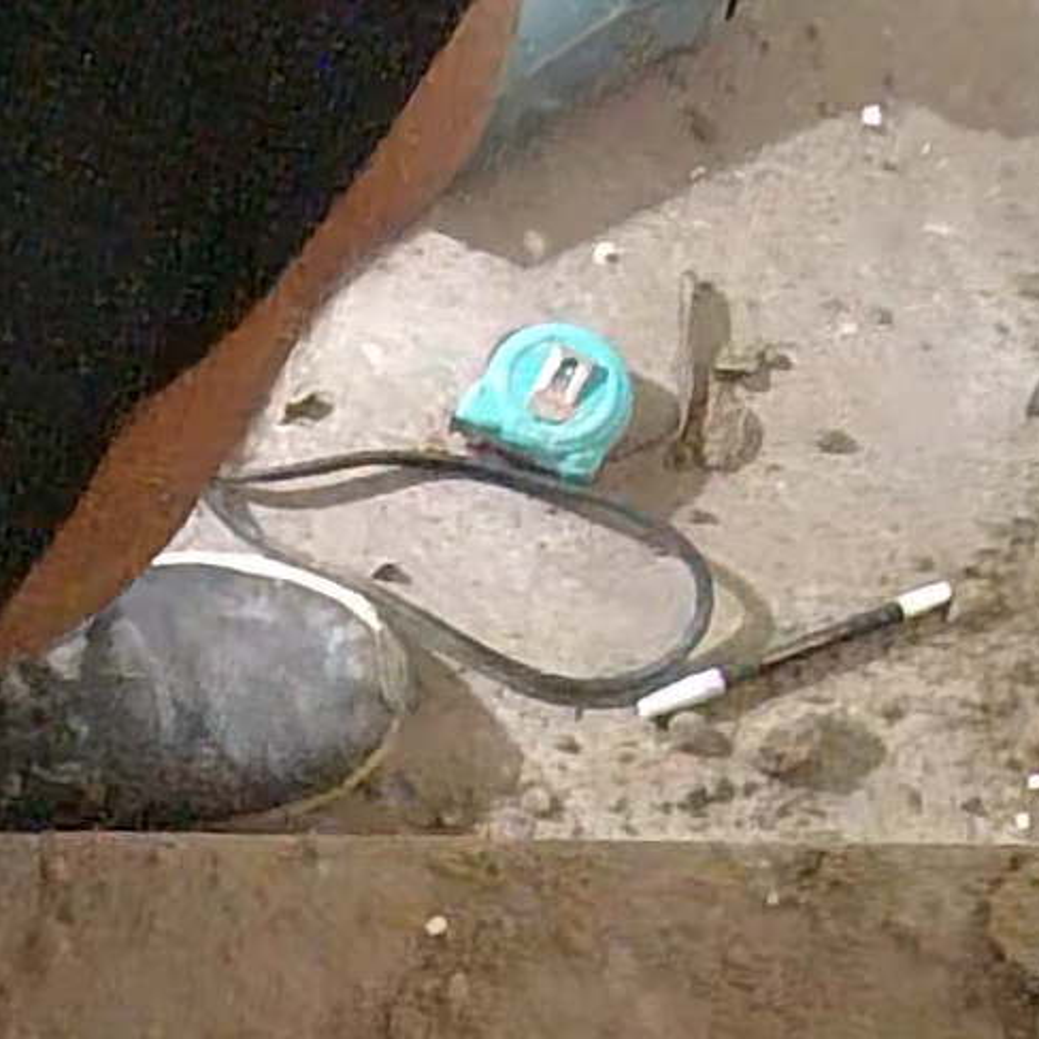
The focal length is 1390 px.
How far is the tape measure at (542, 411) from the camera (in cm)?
62.2
